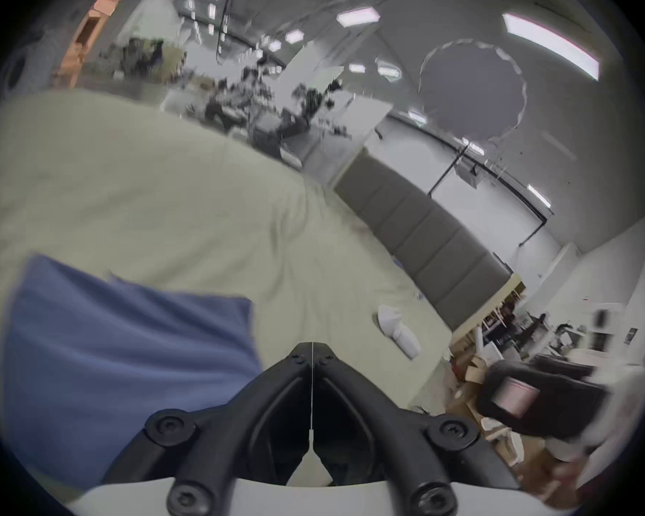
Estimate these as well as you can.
Question: Report the depth value at point <271, 363>. No need to be exact. Reply in plain English.
Answer: It's roughly 0.19 meters from the lens.

Question: Based on this photo, what's the distance between point <155, 369> and point <271, 363>? No need to be exact. Reply in plain English.
Answer: Straight line: 0.12 meters.

Question: Point <396, 363> and point <487, 261>: which one is nearer to the camera? Reply in plain English.
Answer: Pretty sure it's point <396, 363>.

Question: How far off is point <302, 145> from whoever took this picture? No need to be exact. Reply in plain English.
Answer: Maybe 3.59 meters.

